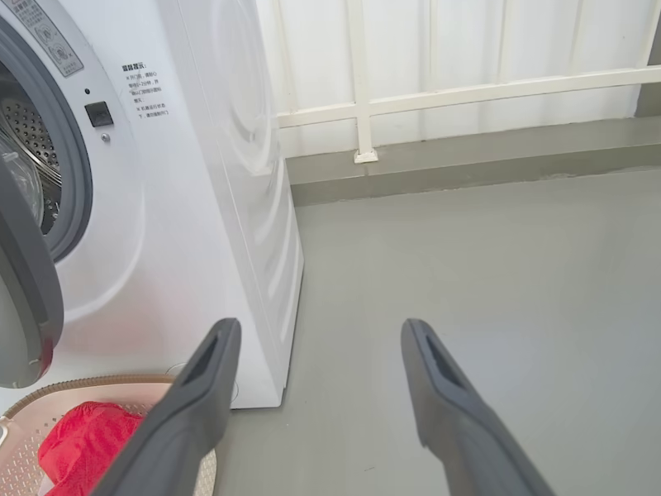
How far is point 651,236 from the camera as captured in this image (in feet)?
2.79

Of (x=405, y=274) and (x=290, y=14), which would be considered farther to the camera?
(x=290, y=14)

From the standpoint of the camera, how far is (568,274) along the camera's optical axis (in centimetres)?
77.4

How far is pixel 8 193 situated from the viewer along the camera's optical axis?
0.26m

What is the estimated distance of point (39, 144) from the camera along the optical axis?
15.86 inches

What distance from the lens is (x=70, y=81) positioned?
360 mm

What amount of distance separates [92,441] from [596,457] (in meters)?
0.58

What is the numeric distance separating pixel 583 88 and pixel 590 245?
0.52 m

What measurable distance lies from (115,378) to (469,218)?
846 mm

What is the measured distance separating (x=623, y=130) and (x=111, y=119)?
4.387 ft

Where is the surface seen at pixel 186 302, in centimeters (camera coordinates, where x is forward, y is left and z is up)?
(46.7, 17.2, -6.6)

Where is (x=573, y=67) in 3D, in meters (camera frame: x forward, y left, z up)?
(1.113, -0.647, 0.481)

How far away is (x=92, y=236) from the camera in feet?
1.46

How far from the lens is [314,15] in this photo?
1056 mm

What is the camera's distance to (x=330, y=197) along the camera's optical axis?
1.19 meters

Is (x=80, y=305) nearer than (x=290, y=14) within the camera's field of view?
Yes

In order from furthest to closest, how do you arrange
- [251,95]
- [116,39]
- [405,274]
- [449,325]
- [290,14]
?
1. [290,14]
2. [405,274]
3. [449,325]
4. [251,95]
5. [116,39]

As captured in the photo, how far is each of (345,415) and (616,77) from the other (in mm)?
1135

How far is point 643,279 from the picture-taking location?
73.5cm

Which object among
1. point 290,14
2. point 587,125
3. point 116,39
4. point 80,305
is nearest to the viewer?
point 116,39

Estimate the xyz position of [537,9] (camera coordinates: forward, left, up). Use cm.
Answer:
(107.0, -53.1, 61.2)

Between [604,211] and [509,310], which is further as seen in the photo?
[604,211]

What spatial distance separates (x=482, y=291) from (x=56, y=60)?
0.72 m
